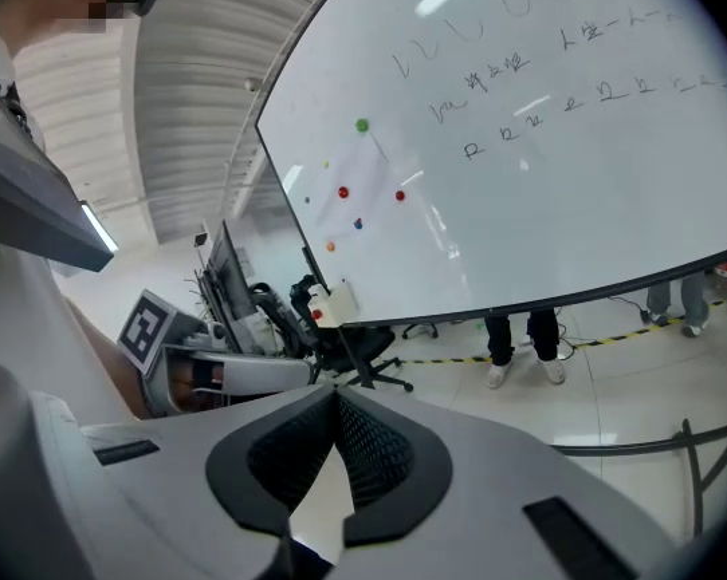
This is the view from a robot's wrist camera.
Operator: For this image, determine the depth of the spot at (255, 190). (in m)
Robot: about 2.944 metres
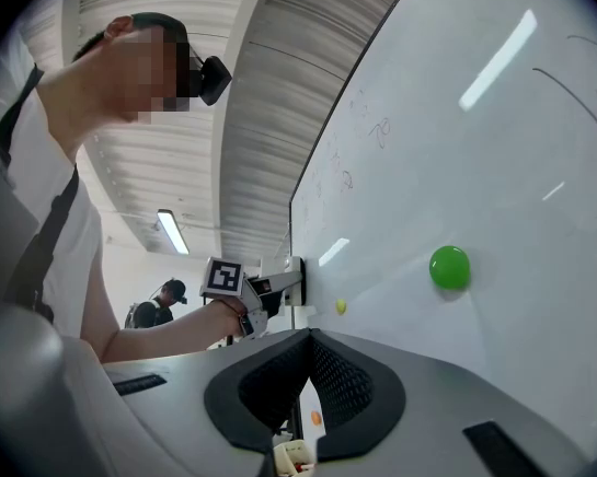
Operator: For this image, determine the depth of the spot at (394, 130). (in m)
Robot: about 0.158 metres
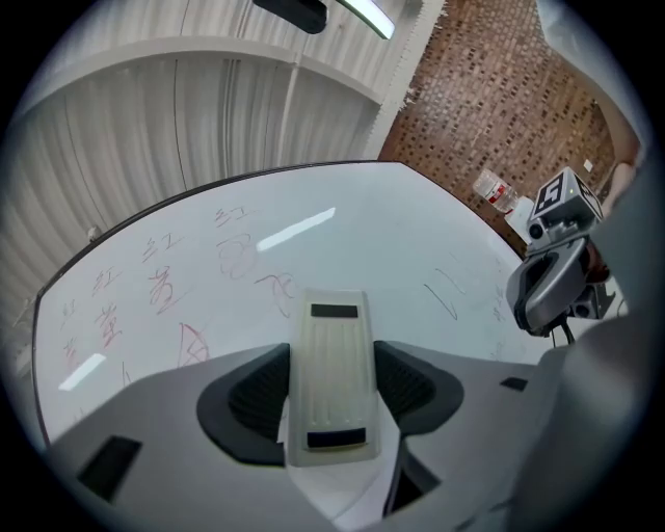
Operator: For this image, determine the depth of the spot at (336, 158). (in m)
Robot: about 1.968 metres
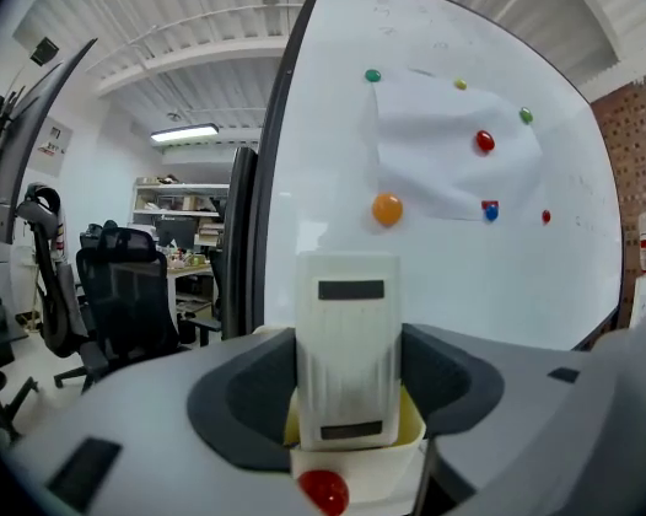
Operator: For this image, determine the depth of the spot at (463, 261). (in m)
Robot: about 0.170 metres
